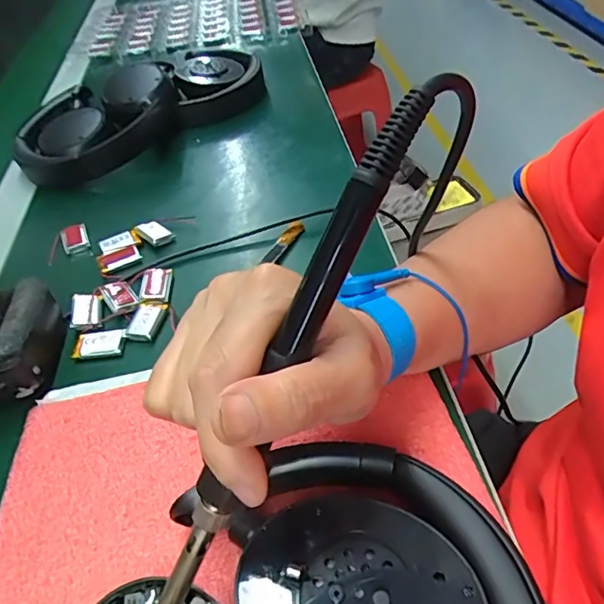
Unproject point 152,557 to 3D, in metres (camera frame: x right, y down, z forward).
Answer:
(-0.067, 0.115, 0.237)

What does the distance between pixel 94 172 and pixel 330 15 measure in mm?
909

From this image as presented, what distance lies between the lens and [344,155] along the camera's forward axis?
486mm

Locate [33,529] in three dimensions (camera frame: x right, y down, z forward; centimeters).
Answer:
(-12.9, 10.9, 25.3)

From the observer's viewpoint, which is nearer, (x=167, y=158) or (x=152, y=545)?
(x=152, y=545)

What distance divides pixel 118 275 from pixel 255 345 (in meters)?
0.27

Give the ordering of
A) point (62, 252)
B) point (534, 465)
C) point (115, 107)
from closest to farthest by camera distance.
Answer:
point (534, 465)
point (62, 252)
point (115, 107)

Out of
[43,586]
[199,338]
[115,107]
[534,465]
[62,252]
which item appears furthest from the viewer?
[115,107]

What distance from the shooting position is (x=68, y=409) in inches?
11.90

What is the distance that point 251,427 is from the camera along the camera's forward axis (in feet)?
0.49

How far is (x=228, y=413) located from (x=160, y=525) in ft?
0.43

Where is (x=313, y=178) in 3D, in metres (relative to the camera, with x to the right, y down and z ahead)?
(0.010, -0.110, 0.472)

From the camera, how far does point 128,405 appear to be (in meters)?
0.30

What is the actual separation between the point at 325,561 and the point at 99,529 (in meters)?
0.12

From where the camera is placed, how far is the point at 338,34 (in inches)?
49.20

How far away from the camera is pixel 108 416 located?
29.5 cm

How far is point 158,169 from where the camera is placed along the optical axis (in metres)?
0.52

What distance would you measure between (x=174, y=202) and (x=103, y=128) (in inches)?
5.19

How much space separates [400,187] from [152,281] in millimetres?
332

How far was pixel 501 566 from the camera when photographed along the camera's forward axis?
19.2 cm

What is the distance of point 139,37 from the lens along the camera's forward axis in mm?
867

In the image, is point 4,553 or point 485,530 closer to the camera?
point 485,530
